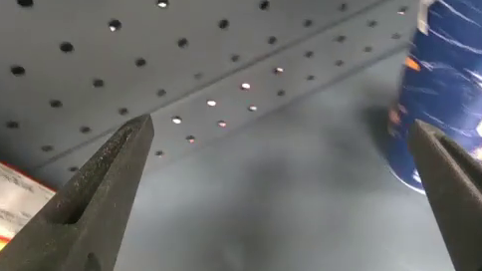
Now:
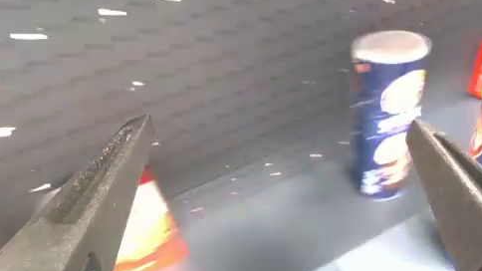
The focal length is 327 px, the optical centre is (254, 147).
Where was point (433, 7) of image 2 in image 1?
out of view
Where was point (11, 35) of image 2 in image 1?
out of view
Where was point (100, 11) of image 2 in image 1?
out of view
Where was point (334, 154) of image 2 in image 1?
[405, 39]
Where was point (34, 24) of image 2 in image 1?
out of view
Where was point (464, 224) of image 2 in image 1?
on the gripper
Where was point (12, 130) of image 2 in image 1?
out of view
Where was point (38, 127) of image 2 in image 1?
out of view
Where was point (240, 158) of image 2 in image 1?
[199, 60]
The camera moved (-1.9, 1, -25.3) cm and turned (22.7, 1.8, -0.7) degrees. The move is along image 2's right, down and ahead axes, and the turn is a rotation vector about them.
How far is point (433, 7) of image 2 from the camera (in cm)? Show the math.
Same point in image 1: out of view, so can't triangulate
Estimated depth: about 46.9 cm
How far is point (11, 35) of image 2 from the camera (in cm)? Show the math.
Same point in image 1: out of view, so can't triangulate
Estimated depth: about 27.4 cm
